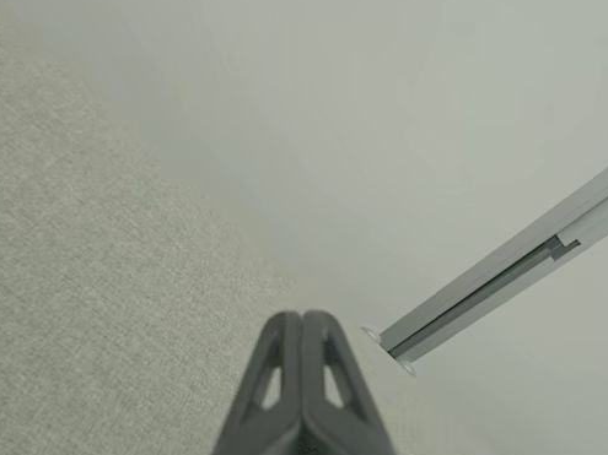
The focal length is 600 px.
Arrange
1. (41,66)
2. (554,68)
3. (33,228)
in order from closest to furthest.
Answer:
1. (33,228)
2. (41,66)
3. (554,68)

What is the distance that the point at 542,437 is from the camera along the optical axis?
0.83m

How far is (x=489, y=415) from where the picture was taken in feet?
2.72

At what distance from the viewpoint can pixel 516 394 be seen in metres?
0.81

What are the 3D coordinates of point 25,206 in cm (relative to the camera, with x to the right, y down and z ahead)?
(-12.7, -0.9, 27.8)

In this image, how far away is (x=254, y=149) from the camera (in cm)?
74.4

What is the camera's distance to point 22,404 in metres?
0.21

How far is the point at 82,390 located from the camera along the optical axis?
0.751 ft

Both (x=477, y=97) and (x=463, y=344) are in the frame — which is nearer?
(x=477, y=97)

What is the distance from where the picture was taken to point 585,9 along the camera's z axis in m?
0.63

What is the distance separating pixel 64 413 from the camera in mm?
217

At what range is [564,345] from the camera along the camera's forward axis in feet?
2.52

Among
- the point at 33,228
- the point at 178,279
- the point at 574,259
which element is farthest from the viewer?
the point at 574,259

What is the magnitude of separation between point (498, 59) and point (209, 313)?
48.2 centimetres

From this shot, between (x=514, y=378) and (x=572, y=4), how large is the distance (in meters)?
0.47

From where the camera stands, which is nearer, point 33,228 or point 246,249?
point 33,228

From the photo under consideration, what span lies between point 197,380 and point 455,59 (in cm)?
51.1

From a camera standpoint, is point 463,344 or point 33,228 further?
point 463,344

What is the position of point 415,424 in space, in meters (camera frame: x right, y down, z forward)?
(0.077, 0.135, 0.399)

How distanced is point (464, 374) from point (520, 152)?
0.32 metres

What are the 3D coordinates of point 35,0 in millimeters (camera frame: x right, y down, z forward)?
(-311, -262, 725)

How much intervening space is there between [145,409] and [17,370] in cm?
5.3

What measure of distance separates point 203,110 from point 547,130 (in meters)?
0.40
